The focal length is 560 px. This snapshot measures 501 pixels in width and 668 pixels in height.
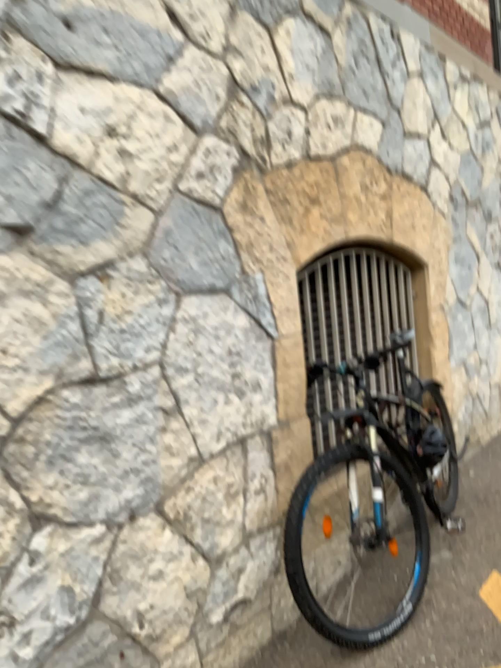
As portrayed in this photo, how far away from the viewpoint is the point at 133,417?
1.69 meters

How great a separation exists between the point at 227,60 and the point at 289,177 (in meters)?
0.51

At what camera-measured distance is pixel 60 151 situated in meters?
1.52

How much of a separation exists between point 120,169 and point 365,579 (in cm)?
196

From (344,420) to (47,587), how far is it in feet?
4.63

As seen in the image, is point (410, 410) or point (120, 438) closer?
point (120, 438)

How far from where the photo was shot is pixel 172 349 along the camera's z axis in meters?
1.82

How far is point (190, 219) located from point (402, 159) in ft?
5.69

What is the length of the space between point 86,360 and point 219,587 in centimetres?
95

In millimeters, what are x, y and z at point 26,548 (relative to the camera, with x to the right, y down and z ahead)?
(-566, 561, 1421)

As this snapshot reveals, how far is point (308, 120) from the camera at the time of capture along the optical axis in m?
2.44

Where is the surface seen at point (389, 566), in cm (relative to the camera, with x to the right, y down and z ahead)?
(63, 108, 251)

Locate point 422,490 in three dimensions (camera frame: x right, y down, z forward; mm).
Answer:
(743, 702, 2400)

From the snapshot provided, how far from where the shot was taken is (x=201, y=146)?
193 centimetres

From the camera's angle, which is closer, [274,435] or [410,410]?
[274,435]

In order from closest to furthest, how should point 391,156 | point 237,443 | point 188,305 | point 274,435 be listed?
point 188,305, point 237,443, point 274,435, point 391,156

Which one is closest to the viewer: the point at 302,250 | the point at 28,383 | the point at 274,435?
the point at 28,383

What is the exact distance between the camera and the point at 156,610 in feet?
5.66

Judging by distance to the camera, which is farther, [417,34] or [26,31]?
[417,34]

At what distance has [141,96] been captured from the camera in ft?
5.72

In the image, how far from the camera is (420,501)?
7.85ft

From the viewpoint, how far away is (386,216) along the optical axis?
118 inches

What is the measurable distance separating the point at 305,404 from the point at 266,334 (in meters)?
0.35
